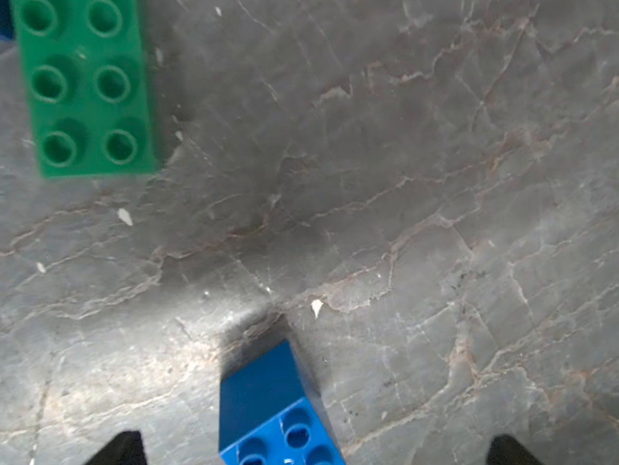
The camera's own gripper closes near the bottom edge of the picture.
[INFO] TCP to the long green brick seen at x=84, y=48 along tool axis: 57 mm.
[INFO] horizontal and vertical gripper correction for the long green brick seen at x=84, y=48: Left by 68 mm; up by 82 mm.
[INFO] distance, fingertips to the loose blue brick seen at x=281, y=436: 35 mm.
